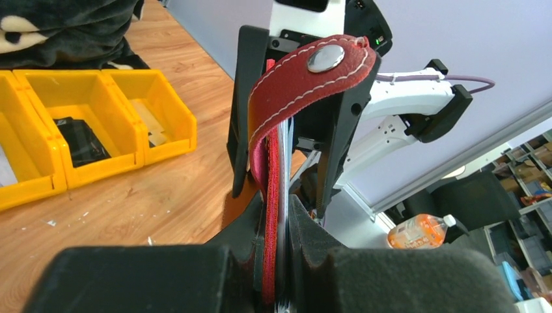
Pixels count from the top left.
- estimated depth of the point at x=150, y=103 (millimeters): 601
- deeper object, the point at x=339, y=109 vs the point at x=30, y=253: point at x=30, y=253
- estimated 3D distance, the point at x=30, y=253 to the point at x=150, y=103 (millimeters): 347
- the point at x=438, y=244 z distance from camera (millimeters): 819
